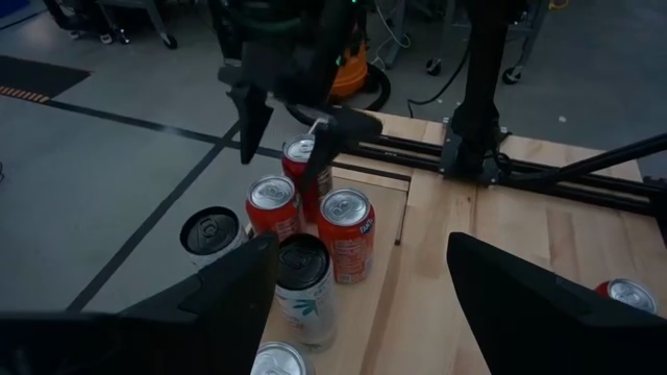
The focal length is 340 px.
If I nudge the red can at (x=274, y=209) horizontally to increase its separation from the gripper, does it move left or right?
=> left
Ranking the objects by how close they appear to the image's bottom edge, closest first, does the black-topped can at (x=304, y=288) rank above the red can at (x=274, y=209)?
=> yes
Should someone who says the red can at (x=274, y=209) appears right of the gripper in the wrist camera view be corrected?
=> yes
